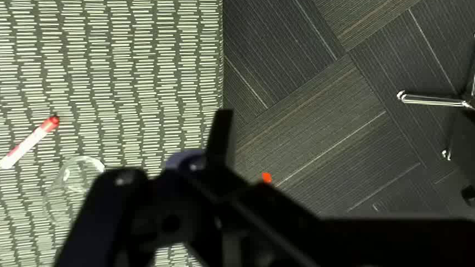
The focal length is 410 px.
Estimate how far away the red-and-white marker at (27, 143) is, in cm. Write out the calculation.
True size ≈ 13.0 cm
Edges: (0, 168), (57, 117)
Apparent size = √((57 − 0)² + (168 − 117)²) = 76 px
Depth = focal length × true size / apparent size = 410 × 13.0 / 76 = 70.1 cm
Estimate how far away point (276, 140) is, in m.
1.531
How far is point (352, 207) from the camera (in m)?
1.693
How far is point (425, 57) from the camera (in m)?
1.513
